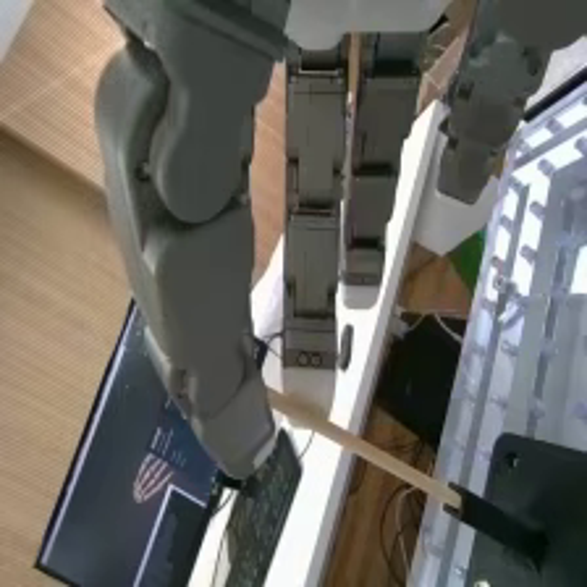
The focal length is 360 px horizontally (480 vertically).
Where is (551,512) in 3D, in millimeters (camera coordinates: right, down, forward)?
(106, 69, 149)

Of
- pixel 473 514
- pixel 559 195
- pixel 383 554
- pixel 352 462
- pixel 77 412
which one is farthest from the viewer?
pixel 77 412

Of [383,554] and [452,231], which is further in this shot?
[383,554]

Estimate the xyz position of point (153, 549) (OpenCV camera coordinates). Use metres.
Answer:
(-0.320, 0.431, 0.792)

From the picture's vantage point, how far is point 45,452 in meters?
2.193

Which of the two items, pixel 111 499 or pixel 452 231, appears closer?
pixel 452 231

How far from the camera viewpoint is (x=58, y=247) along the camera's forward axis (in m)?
2.318

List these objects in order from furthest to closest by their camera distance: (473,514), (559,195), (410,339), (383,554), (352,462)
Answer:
(383,554) > (410,339) > (352,462) > (559,195) > (473,514)

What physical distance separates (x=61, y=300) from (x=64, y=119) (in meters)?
0.854

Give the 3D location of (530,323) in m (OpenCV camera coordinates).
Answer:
(0.137, 0.014, 0.209)

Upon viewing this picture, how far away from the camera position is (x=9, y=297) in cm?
222.5

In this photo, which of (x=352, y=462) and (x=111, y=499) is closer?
(x=352, y=462)

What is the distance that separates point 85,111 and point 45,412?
1.438 m

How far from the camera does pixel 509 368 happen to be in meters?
0.211

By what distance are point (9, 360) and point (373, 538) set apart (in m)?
2.256

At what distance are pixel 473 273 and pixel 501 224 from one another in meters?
0.908

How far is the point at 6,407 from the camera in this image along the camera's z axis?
2.165 meters

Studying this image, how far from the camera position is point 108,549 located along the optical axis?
0.786m

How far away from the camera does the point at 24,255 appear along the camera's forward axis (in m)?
2.265

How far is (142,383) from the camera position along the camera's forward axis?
2.669ft

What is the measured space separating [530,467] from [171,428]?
2.544ft

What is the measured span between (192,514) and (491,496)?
767 millimetres

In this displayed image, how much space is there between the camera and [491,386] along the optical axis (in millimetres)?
217
